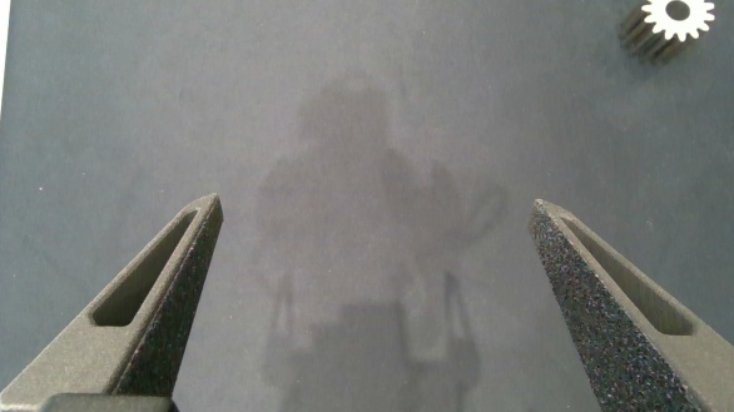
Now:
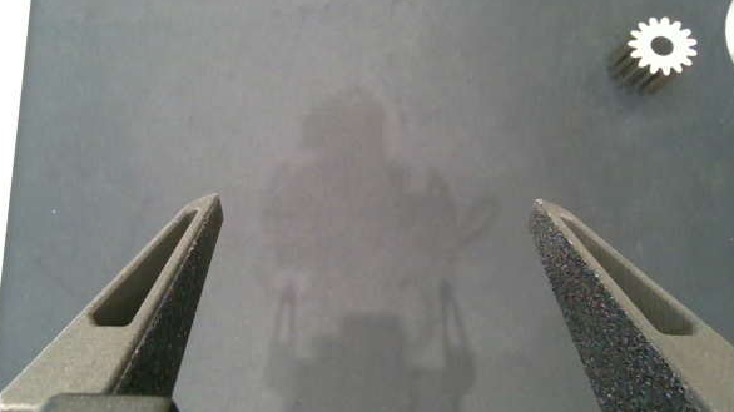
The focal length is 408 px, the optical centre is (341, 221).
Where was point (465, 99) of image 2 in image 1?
[469, 70]
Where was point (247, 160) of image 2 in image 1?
[241, 134]
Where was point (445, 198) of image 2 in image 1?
[448, 172]
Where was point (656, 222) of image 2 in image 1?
[668, 196]
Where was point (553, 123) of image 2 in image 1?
[560, 94]
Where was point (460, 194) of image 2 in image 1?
[463, 169]
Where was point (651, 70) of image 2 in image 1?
[666, 36]
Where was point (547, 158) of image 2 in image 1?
[555, 130]
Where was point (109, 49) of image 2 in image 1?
[96, 19]
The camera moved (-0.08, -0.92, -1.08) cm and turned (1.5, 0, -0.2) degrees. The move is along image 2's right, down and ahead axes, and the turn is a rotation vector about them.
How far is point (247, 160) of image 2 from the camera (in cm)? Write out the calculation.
Match in image 1: (241, 134)
Lens distortion: small
Corrected for the turn = (241, 134) rotated by (-1.5, 0, 0.2) degrees = (242, 145)
Disparity in y = 145 - 160 = -15 px
Pixels from centre = 145 - 221 = -76 px
Depth = (focal length * move down - pixels from centre * move ahead) / disparity = (408 * (-0.92) - (-76) * (-1.08)) / (-15) = (-375.36 - 82.08) / (-15) = -457.44 / (-15) = 30.5 cm
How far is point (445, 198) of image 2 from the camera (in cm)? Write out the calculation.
Match in image 1: (448, 172)
Lens distortion: small
Corrected for the turn = (448, 172) rotated by (-1.5, 0, 0.2) degrees = (448, 183)
Disparity in y = 183 - 198 = -15 px
Pixels from centre = 183 - 221 = -38 px
Depth = (focal length * move down - pixels from centre * move ahead) / disparity = (408 * (-0.92) - (-38) * (-1.08)) / (-15) = (-375.36 - 41.04) / (-15) = -416.4 / (-15) = 27.8 cm
